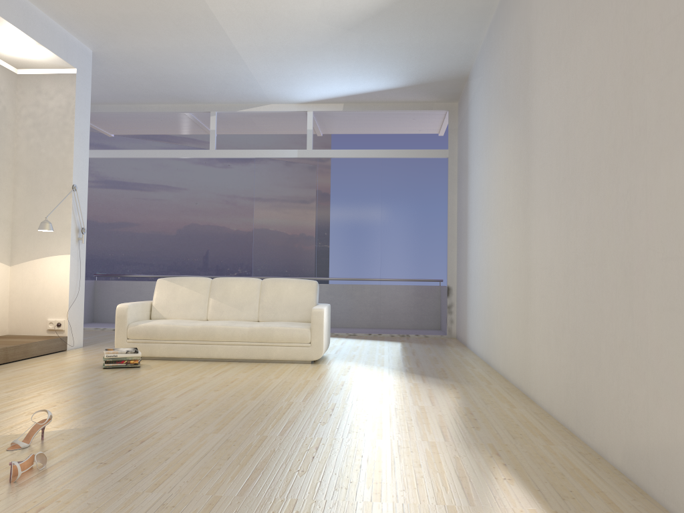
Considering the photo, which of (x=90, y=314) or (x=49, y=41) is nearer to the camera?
(x=49, y=41)

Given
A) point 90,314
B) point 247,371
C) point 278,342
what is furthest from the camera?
point 90,314

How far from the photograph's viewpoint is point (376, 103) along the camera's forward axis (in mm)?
9155

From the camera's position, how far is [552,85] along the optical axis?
12.7 ft

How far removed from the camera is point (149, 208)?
538 inches

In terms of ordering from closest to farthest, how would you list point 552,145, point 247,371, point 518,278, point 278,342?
point 552,145
point 518,278
point 247,371
point 278,342

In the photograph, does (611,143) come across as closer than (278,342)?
Yes

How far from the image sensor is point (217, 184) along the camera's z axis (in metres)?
14.7

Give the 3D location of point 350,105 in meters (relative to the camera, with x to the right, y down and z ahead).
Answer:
(0.13, -2.34, 9.18)

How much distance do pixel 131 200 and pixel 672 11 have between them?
12710 millimetres

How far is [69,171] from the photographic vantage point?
22.3 feet

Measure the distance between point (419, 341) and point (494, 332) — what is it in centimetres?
260

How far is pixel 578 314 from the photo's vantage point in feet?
10.8

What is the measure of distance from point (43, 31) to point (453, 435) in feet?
18.9

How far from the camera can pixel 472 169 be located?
7394 millimetres

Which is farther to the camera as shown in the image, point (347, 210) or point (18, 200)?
point (347, 210)

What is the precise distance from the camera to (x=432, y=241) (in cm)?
903

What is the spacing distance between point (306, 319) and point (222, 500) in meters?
4.25

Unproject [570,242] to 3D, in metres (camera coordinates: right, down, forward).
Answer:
(1.32, -0.08, 3.43)

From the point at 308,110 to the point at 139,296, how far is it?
444cm

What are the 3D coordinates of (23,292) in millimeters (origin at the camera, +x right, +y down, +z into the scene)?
(-3643, 408, 6766)

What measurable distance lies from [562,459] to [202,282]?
187 inches

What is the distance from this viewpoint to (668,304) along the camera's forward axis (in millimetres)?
2235
